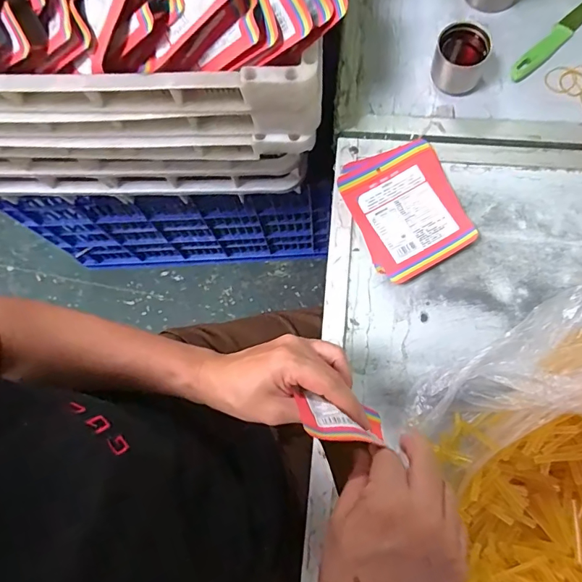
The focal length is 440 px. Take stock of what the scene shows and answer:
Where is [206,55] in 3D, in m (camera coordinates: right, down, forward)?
(-0.085, -0.240, 0.470)

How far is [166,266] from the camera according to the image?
3.885ft

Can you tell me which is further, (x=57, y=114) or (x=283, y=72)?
(x=57, y=114)

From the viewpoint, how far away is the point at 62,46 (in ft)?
1.510

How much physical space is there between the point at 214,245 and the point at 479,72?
27.52 inches

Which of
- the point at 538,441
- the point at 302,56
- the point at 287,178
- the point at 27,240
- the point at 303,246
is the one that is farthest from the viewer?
the point at 27,240

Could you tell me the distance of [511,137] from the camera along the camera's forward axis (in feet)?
1.747

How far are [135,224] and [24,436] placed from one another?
757 millimetres

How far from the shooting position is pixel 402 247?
49.3 centimetres

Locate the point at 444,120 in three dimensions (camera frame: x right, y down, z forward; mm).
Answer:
(189, -208, 543)

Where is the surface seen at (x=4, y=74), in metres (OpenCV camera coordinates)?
(-0.292, -0.221, 0.478)

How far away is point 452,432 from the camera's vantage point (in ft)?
1.469

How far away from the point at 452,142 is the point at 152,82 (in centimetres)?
34.7

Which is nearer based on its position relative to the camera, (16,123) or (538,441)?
(538,441)

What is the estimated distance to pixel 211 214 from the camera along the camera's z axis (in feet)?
3.009

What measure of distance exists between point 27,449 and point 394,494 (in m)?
0.213

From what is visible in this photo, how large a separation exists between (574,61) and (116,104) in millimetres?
547

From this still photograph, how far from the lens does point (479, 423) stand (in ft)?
1.457

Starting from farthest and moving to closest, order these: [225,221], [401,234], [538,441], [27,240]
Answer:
1. [27,240]
2. [225,221]
3. [401,234]
4. [538,441]

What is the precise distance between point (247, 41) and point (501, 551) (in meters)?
0.547

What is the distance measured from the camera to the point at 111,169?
0.677 meters

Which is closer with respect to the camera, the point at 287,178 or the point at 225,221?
the point at 287,178

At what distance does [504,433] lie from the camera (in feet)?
1.334
